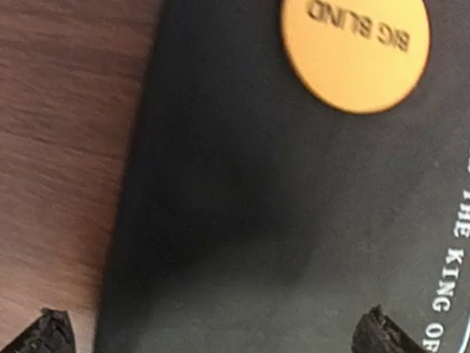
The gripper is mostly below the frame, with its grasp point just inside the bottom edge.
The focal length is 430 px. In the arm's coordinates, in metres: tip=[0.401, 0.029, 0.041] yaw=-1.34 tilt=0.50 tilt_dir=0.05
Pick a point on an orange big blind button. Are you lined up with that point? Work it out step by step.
Orange big blind button: pixel (354, 13)
Spot straight below the gripper: (205, 298)
Error right in the image ≈ 0.044 m
Error up in the image ≈ 0.084 m
Image right, in the arm's axes = (cos(yaw), sin(yaw)) = (cos(-1.34), sin(-1.34)) = (0.229, -0.973)
Image up, in the arm's axes = (-sin(yaw), cos(yaw)) = (0.973, 0.229)
Move = error right * image right + error up * image up = 0.044 * (0.229, -0.973) + 0.084 * (0.973, 0.229) = (0.092, -0.024) m
New position = tip + move = (0.401, 0.029) + (0.092, -0.024) = (0.493, 0.005) m
Length of the move = sqrt(0.092^2 + (-0.024)^2) = 0.095 m
Lined up (within 0.02 m)? 0.095 >= 0.02, so no
